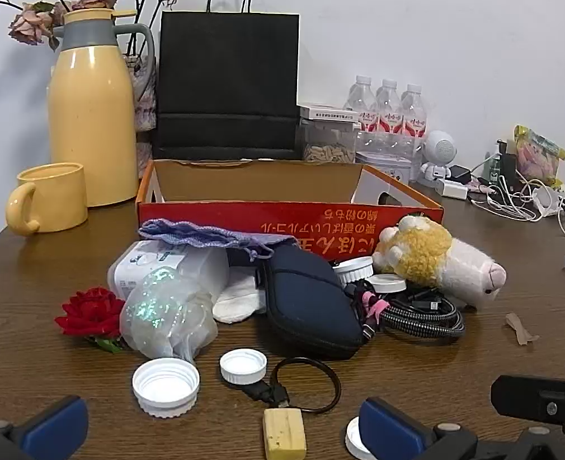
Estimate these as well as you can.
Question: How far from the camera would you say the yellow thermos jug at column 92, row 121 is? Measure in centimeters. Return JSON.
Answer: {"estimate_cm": 54.7}

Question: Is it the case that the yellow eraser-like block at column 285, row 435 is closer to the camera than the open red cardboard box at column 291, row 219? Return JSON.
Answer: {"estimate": true}

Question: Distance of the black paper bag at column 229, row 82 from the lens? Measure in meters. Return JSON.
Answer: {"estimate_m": 0.731}

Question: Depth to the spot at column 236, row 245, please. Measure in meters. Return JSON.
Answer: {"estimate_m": 0.313}

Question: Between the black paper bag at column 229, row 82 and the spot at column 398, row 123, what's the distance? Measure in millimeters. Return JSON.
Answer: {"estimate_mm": 376}

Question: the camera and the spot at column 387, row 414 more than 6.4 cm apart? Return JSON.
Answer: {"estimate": true}

